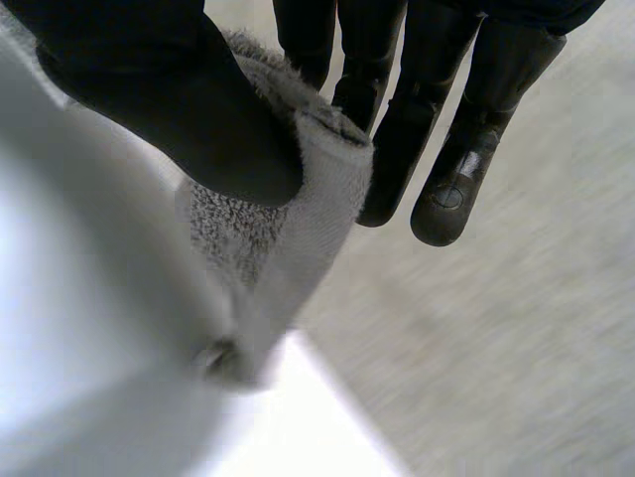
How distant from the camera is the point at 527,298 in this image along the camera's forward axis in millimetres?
517

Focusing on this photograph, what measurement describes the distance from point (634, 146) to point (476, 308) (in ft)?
0.935

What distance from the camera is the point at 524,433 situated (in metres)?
0.511

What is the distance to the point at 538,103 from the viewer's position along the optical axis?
0.521 m

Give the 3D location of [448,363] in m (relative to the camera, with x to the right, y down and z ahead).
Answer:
(0.186, 0.177, 0.538)

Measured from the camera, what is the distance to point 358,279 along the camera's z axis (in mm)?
573

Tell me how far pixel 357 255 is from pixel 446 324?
156 millimetres

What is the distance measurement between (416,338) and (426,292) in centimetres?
6.6

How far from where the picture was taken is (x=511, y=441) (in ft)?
1.689

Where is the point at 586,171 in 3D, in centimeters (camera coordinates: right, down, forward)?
(35.5, -8.3, 50.5)

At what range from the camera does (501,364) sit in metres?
0.522

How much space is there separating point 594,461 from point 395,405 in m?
0.252

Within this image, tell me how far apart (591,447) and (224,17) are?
822 millimetres

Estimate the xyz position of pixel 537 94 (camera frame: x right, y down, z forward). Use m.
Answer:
(0.301, -0.189, 0.522)

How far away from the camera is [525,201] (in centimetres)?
52.2

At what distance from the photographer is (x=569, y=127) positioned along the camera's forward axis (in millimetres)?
511

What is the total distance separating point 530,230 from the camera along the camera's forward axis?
519mm

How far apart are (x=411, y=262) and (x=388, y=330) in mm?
102
